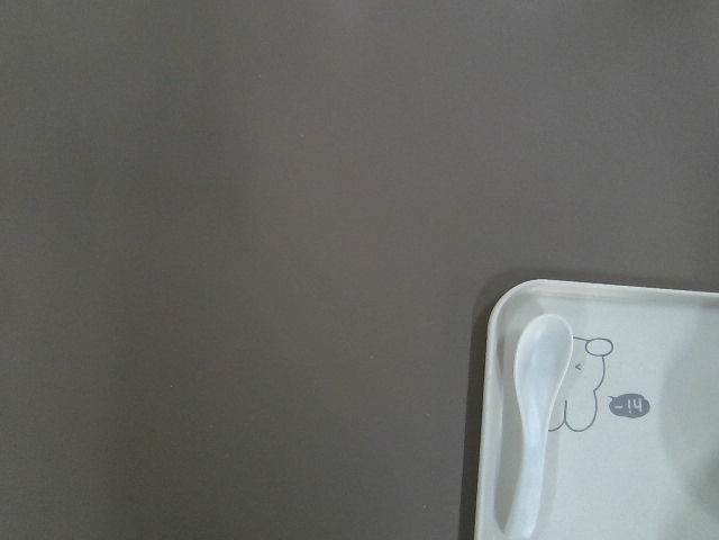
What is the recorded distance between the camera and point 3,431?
31.5cm

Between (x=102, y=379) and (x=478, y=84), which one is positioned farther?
(x=478, y=84)

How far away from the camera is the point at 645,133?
0.356m

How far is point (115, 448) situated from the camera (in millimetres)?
320

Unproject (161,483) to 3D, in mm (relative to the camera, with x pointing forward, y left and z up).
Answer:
(322, 123, -129)

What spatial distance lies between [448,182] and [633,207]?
0.128m

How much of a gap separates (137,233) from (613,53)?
13.27 inches

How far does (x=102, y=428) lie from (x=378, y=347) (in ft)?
0.579

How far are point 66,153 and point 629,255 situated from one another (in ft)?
1.213

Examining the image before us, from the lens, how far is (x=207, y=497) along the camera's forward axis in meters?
0.324

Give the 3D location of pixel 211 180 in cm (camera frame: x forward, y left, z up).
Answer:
(33.0, 9.3, 5.8)

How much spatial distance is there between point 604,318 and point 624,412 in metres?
0.064

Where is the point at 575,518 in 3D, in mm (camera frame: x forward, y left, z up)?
(343, -142, -161)

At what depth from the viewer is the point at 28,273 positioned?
31.9 cm

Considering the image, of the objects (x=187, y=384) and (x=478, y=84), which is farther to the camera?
(x=478, y=84)

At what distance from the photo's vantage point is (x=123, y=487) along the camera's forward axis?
1.049ft

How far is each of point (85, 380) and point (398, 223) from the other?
0.713ft

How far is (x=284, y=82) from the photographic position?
335mm

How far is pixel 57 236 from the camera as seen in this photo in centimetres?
32.1

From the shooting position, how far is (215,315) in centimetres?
32.8

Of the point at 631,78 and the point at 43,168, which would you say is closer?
the point at 43,168
